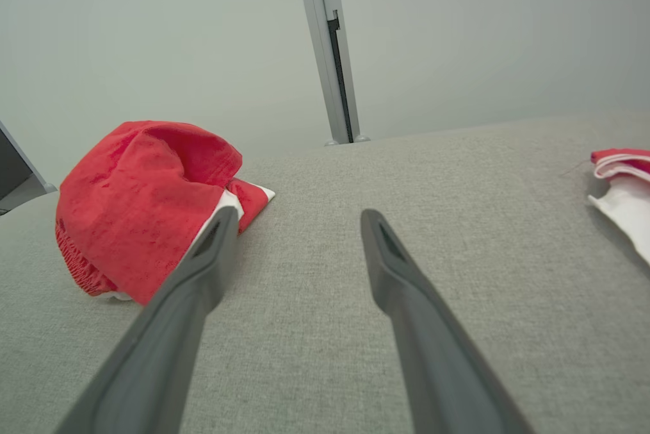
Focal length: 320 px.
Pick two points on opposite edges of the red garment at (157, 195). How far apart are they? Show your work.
Real span ~ 16.2 cm
Edge pixels: (67, 264), (227, 143)
Span in pixels = sqrt((227 - 67)**2 + (264 - 143)**2) = 201 px
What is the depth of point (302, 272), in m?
0.233
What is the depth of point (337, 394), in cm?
16.2
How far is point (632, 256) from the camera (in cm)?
18.2
